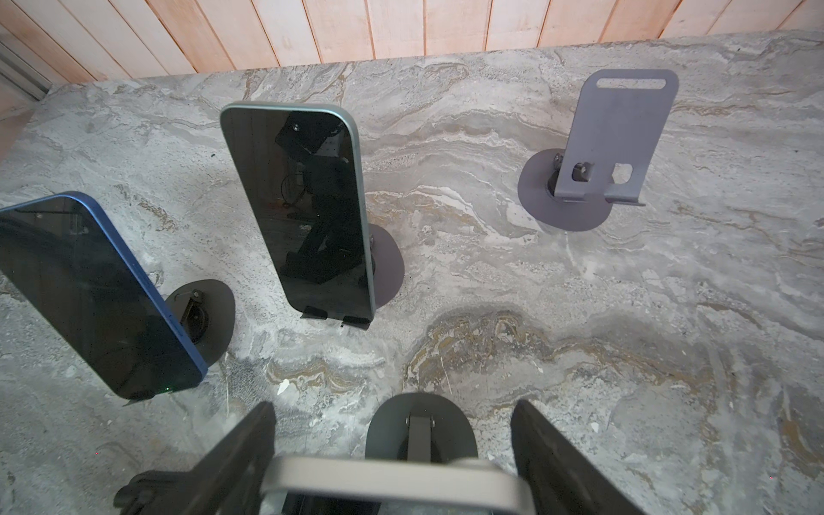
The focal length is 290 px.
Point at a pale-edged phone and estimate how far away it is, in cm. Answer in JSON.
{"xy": [392, 483], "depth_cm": 6.8}
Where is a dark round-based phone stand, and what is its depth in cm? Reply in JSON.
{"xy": [418, 423], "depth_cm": 21.0}
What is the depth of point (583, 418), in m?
0.208
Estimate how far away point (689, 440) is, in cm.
19.6
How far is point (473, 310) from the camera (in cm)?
24.5
